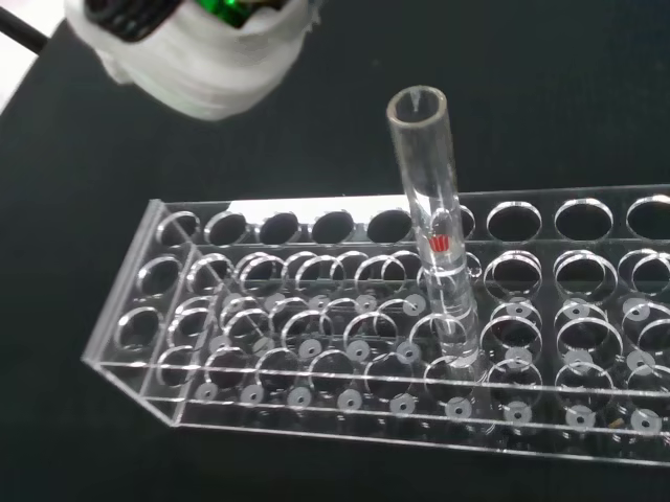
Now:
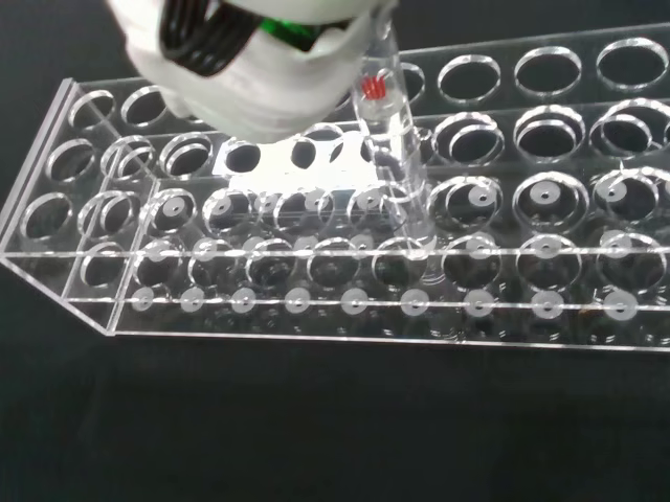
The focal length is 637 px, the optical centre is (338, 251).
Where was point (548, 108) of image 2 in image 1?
[582, 252]
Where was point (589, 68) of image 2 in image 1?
[620, 220]
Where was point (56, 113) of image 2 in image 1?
[145, 231]
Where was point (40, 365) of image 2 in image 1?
[108, 453]
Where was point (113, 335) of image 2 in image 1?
[177, 426]
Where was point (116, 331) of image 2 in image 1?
[180, 422]
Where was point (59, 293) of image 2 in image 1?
[137, 392]
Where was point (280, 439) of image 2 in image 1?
out of view
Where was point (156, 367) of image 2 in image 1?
[218, 460]
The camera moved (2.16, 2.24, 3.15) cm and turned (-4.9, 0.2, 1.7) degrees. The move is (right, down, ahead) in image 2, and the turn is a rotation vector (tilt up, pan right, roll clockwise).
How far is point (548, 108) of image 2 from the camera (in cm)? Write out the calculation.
In image 1: (582, 252)
Lens distortion: small
With the camera's turn undone = (582, 252) rotated by (4.9, -0.2, -1.7) degrees = (580, 190)
Shift in y = 190 - 108 = 82 px
Pixels from centre = 190 - 251 = -61 px
Depth = (focal length · move down - pixels from centre · move ahead) / shift = (637 · 2.24 - (-61) · 3.15) / 82 = (1426.88 - (-192.15)) / 82 = 1619.03 / 82 = 19.7 cm
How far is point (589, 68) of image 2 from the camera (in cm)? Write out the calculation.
In image 1: (620, 220)
Lens distortion: small
With the camera's turn undone = (620, 220) rotated by (4.9, -0.2, -1.7) degrees = (618, 157)
Shift in y = 157 - 68 = 89 px
Pixels from centre = 157 - 251 = -94 px
Depth = (focal length · move down - pixels from centre · move ahead) / shift = (637 · 2.24 - (-94) · 3.15) / 89 = (1426.88 - (-296.1)) / 89 = 1722.98 / 89 = 19.4 cm
